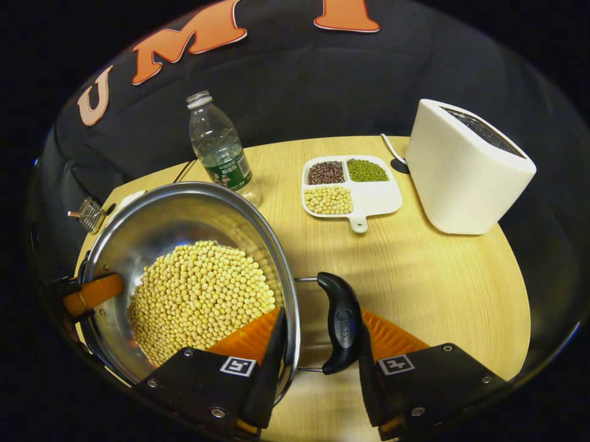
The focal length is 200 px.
Seen from the camera, of pixel 178,325 and pixel 193,369 the further one is pixel 178,325.
The z-distance from the camera to pixel 233,140 is 27.8cm.
When pixel 283,120 and pixel 257,294 are compared by camera distance, the farther is pixel 283,120.
The distance from pixel 178,325 to pixel 193,369 is 14.3cm.
Pixel 283,120 lies at a distance from pixel 257,294 of about 52.7cm.
The distance between the lens and pixel 216,213 is 19.2cm.
